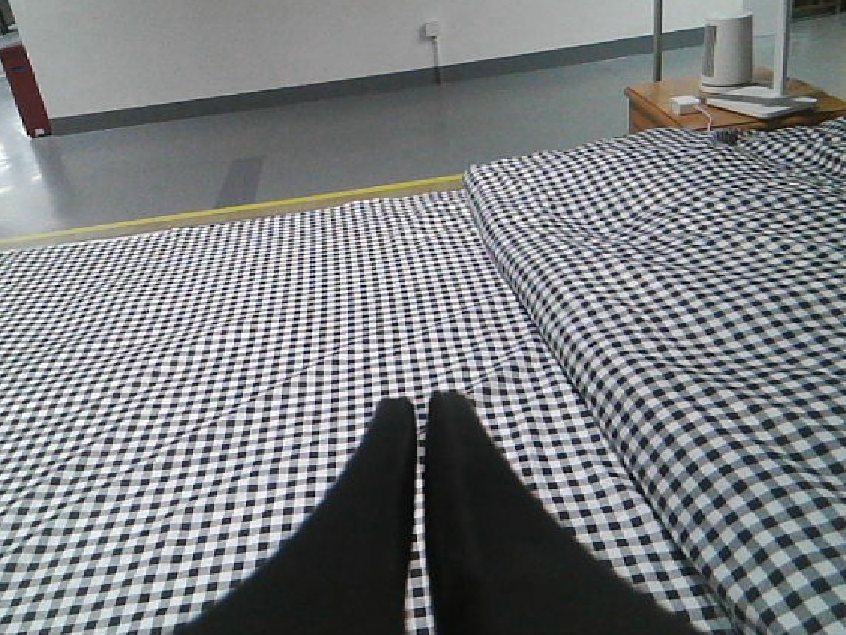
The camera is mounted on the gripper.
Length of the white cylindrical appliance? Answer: approx. 0.17 m
